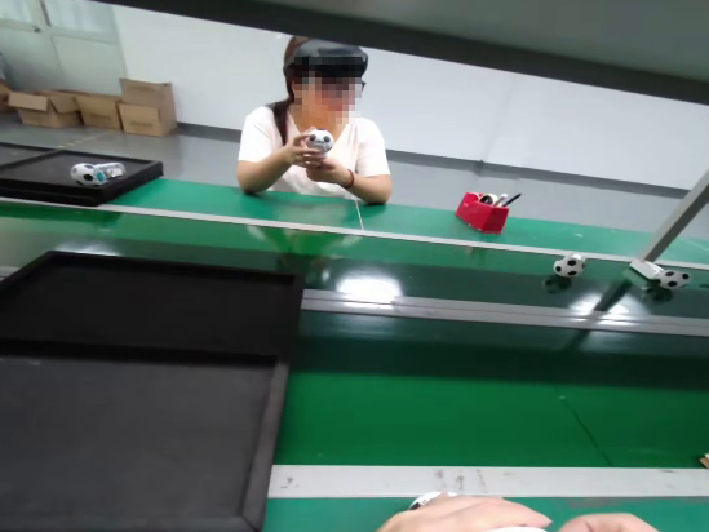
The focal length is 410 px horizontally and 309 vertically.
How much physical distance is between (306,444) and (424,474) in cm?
17.8

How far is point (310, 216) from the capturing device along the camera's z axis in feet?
4.540

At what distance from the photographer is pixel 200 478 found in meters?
0.327

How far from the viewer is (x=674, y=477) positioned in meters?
0.406

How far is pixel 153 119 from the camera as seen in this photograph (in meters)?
5.297

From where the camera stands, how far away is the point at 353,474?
0.359m

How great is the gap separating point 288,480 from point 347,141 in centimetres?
128.2

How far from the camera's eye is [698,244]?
160.9 centimetres

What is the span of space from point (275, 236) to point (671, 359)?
5.135 feet

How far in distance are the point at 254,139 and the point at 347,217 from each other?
387mm

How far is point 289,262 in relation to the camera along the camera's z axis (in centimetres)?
126.2

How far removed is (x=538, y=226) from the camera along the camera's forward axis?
4.407 ft

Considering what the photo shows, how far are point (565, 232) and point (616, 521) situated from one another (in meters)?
1.351

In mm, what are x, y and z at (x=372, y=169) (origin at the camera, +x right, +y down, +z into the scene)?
(57, -381, 1394)

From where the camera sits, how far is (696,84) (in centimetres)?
85.7

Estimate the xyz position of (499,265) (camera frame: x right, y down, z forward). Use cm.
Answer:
(47.4, 0.2, 136.5)

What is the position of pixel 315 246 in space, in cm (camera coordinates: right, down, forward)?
(-11.9, -7.1, 130.4)
